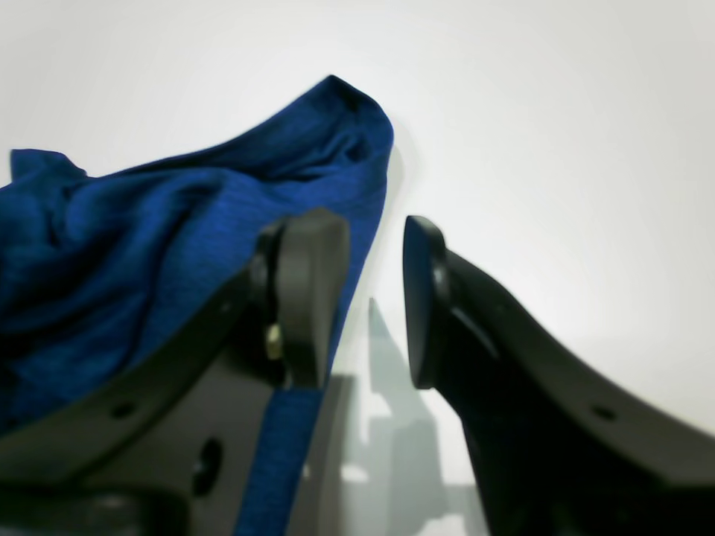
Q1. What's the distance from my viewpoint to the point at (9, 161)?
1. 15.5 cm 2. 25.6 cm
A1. 2

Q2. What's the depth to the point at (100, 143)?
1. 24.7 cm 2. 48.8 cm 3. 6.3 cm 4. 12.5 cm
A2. 1

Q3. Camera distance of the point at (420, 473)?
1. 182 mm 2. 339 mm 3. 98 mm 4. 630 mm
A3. 1

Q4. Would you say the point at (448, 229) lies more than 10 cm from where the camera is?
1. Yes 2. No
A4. 1

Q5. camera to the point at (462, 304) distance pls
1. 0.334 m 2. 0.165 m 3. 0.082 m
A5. 3

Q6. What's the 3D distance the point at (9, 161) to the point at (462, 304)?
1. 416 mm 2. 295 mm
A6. 2

